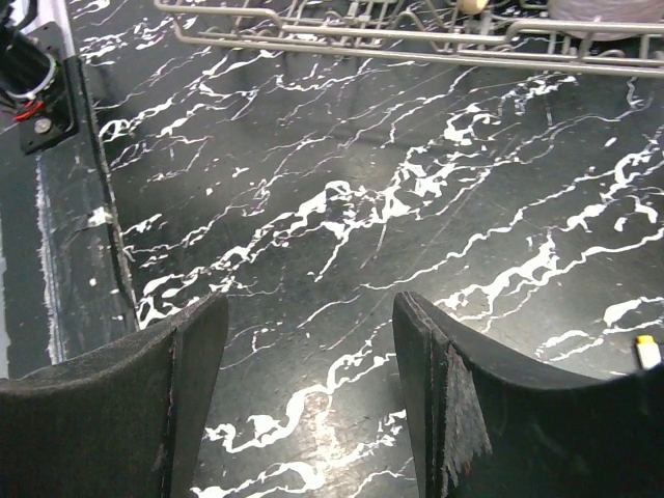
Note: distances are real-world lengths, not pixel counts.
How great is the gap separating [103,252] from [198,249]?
0.10 meters

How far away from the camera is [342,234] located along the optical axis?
1.105ft

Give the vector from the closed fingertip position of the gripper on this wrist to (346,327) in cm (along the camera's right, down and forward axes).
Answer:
(1.8, 4.0, 16.1)

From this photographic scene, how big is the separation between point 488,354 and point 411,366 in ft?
0.13

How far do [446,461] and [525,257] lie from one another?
0.795 ft

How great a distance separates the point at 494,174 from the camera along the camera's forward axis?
1.067ft

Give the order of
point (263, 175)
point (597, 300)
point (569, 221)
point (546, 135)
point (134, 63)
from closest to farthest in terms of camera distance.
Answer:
point (597, 300)
point (569, 221)
point (546, 135)
point (263, 175)
point (134, 63)

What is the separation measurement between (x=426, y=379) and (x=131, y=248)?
35.0 cm

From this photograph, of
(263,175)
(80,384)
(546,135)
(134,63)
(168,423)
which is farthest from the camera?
(134,63)

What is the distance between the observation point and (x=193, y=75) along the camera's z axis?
0.44 meters

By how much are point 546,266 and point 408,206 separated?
4.38 inches

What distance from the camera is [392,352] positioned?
0.974 ft

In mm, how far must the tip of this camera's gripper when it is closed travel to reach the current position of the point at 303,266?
187

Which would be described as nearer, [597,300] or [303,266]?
[597,300]

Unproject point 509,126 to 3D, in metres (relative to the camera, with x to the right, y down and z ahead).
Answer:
(0.147, -0.105, 0.337)

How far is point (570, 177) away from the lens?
1.019ft

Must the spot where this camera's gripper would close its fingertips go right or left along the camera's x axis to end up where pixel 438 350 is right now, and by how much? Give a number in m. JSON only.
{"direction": "right", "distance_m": 0.033}

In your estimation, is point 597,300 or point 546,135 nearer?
point 597,300

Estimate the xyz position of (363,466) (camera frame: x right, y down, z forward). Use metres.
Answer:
(0.021, 0.145, 0.276)

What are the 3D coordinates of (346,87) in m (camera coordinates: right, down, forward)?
(0.013, -0.157, 0.388)

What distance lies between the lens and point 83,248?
0.40 meters

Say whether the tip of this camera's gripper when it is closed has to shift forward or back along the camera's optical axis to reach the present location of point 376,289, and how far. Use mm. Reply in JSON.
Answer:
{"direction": "forward", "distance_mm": 166}

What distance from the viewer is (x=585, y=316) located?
0.906ft

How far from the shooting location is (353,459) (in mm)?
279

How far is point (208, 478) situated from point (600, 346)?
0.29 metres

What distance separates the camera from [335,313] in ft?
1.04

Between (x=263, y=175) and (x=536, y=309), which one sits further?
(x=263, y=175)
